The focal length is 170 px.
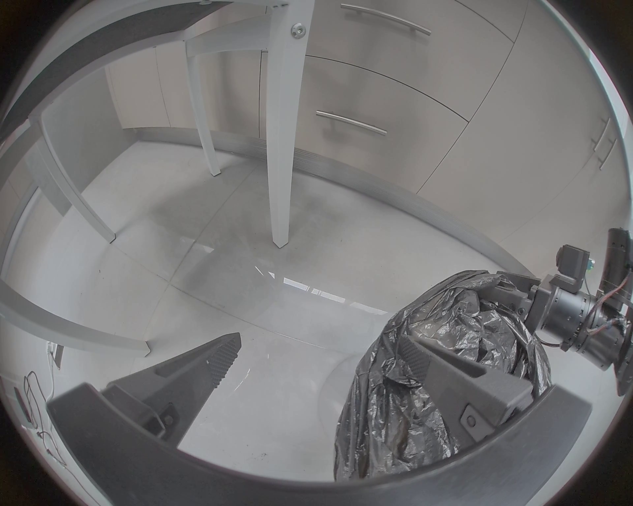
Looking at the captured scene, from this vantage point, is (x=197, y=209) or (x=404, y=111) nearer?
(x=404, y=111)

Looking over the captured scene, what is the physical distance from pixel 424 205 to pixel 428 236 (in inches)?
4.06

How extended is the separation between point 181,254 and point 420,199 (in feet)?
2.17

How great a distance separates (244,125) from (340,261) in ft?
1.44

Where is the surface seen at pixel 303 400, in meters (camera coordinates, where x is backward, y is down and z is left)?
(-0.240, 0.260, 0.023)

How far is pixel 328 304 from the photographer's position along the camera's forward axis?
33.7cm

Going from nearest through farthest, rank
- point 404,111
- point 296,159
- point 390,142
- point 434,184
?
point 404,111 < point 390,142 < point 434,184 < point 296,159

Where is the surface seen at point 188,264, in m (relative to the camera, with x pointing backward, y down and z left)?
(-0.317, 0.027, 0.277)

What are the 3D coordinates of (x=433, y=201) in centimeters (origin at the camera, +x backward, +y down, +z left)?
(-40.4, -14.2, -32.2)

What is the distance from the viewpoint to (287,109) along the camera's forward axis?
14.2 centimetres

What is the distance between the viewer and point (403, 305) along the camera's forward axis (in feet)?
1.22

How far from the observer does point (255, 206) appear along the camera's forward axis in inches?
16.71

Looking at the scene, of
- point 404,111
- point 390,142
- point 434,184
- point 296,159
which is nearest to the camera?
point 404,111

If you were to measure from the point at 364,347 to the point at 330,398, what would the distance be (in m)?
0.12

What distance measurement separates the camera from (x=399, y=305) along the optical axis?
0.36 meters

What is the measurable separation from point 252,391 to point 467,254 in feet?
2.52

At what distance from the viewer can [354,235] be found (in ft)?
1.44

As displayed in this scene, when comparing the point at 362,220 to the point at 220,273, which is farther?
the point at 362,220

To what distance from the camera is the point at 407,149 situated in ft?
1.05

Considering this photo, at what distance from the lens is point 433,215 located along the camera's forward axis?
19.47 inches

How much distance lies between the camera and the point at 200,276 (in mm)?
311

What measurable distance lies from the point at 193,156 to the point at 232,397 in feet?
2.35

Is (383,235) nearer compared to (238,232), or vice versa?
(238,232)
